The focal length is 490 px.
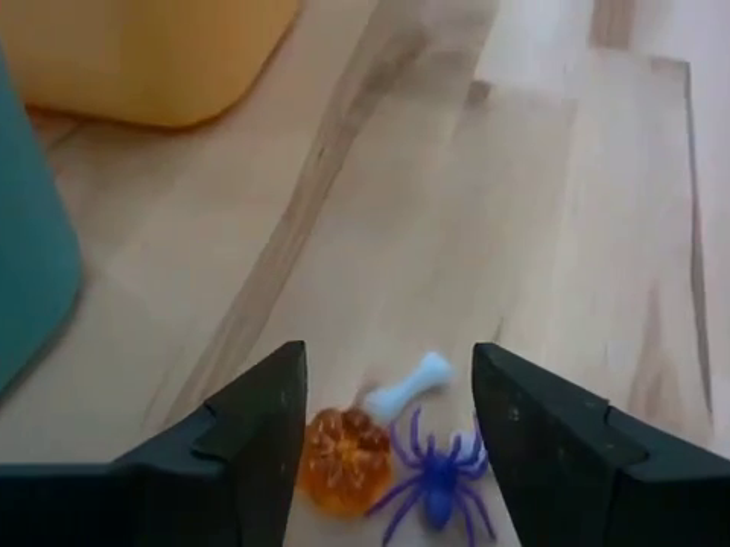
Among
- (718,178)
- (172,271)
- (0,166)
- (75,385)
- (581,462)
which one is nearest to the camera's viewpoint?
(581,462)

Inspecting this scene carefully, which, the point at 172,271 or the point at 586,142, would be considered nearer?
the point at 172,271

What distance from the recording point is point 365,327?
14.0 cm

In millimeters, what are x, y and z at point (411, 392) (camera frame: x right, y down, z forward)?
(12, 31, 127)

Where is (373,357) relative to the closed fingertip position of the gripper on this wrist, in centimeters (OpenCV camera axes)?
(-0.4, 0.3, 2.5)

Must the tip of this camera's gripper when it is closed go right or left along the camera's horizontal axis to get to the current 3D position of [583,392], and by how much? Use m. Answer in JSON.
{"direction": "right", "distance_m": 0.030}

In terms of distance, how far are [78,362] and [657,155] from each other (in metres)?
0.205

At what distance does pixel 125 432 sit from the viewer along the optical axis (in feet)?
0.397

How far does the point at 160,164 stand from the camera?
178 millimetres

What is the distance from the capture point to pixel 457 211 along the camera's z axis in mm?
167

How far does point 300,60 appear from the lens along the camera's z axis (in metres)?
0.218

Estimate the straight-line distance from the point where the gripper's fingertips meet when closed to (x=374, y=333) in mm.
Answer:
30

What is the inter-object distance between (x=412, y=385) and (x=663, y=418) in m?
0.064

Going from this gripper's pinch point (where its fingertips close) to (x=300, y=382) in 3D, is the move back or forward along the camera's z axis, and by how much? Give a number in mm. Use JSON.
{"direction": "back", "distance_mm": 18}

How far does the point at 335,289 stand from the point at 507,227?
0.199 feet

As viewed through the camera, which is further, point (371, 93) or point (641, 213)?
point (371, 93)

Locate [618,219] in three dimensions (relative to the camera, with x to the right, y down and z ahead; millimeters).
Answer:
(84, -18, 166)

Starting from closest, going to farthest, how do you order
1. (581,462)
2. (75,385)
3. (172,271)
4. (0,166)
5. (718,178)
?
(581,462), (0,166), (75,385), (172,271), (718,178)

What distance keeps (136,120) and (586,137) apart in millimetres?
170

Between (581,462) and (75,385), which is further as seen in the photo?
(75,385)

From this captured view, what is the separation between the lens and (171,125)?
0.598ft

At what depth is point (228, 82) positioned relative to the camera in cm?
18.1

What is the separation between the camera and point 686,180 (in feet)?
0.582

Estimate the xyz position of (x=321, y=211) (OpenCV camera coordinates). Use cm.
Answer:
(-1.5, -2.1, 16.6)

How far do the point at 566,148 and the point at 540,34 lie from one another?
81 millimetres

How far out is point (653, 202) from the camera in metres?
0.170

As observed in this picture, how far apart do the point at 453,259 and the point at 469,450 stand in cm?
5.9
